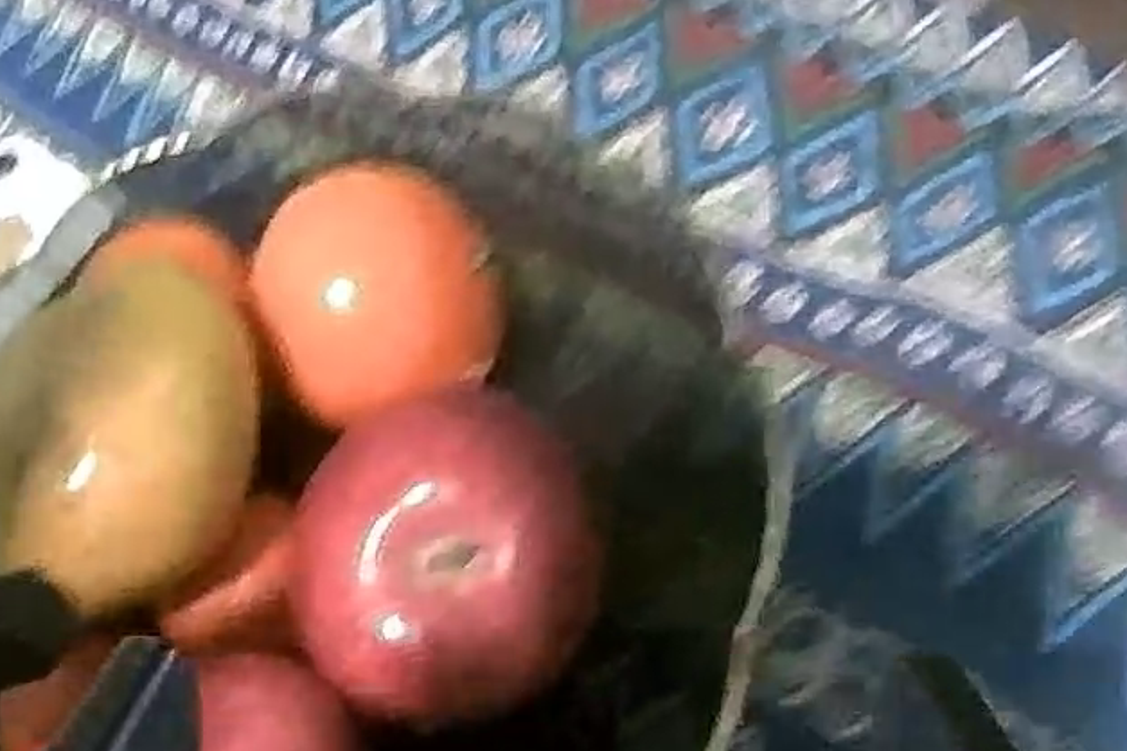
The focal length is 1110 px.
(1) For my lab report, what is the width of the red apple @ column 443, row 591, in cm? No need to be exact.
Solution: 6
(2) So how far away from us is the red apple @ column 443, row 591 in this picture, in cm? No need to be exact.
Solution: 21
